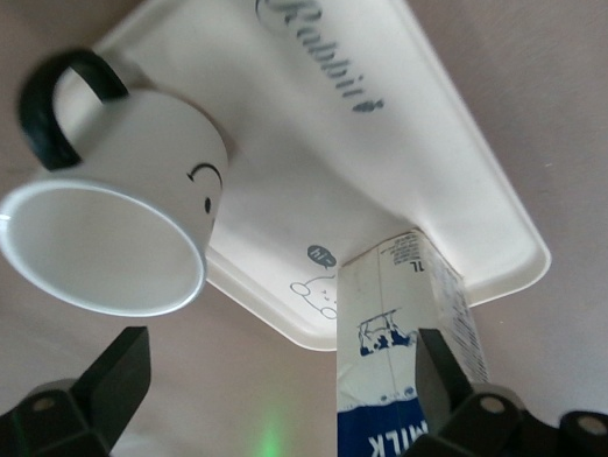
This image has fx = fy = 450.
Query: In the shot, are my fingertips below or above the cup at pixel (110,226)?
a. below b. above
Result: a
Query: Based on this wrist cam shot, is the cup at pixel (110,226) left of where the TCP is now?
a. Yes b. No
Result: a
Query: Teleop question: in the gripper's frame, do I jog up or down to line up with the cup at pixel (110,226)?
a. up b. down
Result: a
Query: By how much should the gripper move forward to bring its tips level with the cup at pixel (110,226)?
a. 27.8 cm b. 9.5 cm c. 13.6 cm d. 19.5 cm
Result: b
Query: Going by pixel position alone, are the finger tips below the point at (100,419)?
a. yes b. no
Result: b
